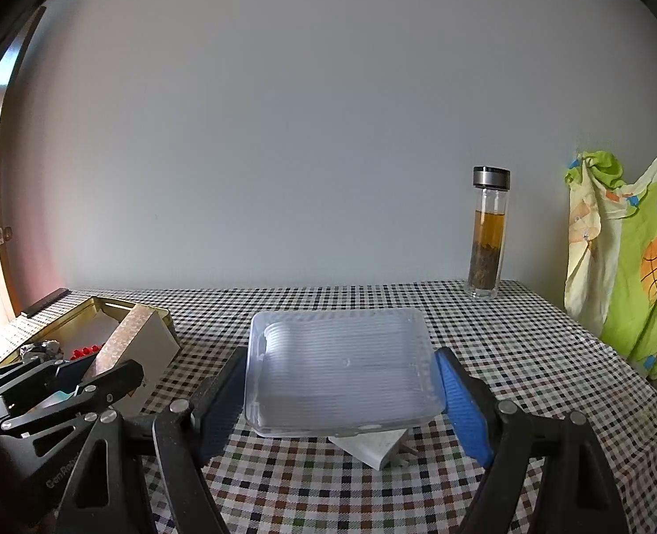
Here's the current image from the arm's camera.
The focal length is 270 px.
Less than 200 mm from the camera: is that where the white adapter at 373,448 is? Reply YES or NO.
YES.
distance from camera to pixel 168,217? Roughly is fine.
Depth: 453 mm.
How far away from the viewer does pixel 284,226 sit? Roughly is fine.
It's 440 mm away.
How far apart are pixel 201,305 and the white adapter at 373,448 in real space, point to point? Roughly is fine.
I get 348 mm.
distance from camera to pixel 201,305? Roughly is fine.
394 mm or so.
What's the camera's distance to pixel 219,408? Roughly is fine.
Around 70 mm.
Pixel 422,226 is how far from the camera? Roughly is fine.
Maybe 422 mm.
